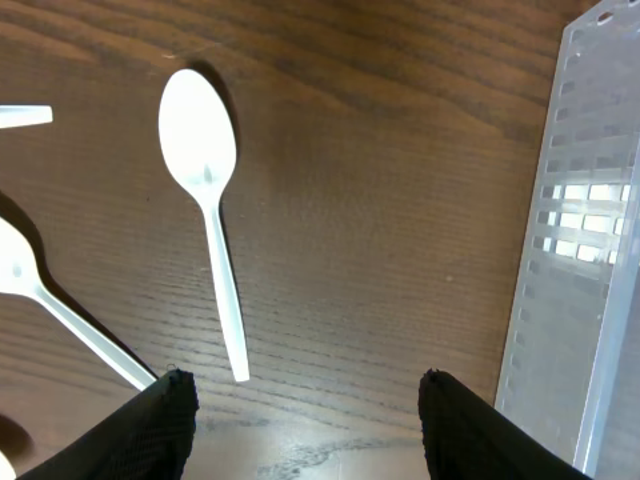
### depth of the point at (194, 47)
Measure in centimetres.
about 22.2 cm

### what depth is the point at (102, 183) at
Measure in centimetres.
about 22.6 cm

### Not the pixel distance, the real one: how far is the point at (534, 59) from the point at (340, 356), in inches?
about 7.7 in

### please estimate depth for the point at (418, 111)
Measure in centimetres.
about 23.7 cm

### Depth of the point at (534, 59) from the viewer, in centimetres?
about 23.9 cm

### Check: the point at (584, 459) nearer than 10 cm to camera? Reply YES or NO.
NO

